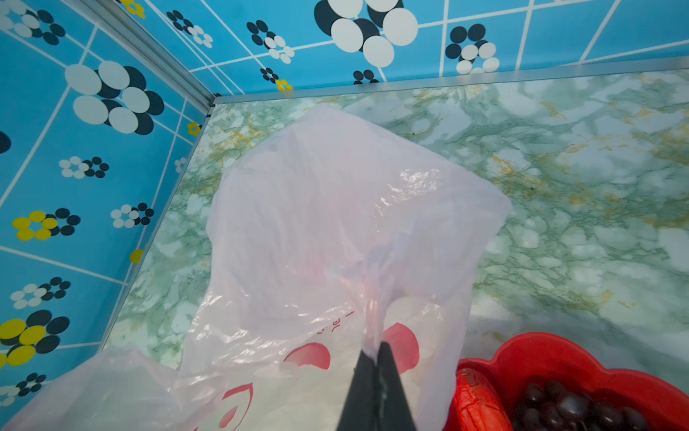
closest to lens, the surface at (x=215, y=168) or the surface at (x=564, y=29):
the surface at (x=564, y=29)
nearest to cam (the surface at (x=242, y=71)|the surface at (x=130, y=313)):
the surface at (x=130, y=313)
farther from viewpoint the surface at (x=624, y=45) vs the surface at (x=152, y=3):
the surface at (x=152, y=3)
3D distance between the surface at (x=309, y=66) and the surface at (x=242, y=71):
166 mm
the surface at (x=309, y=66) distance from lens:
513 mm
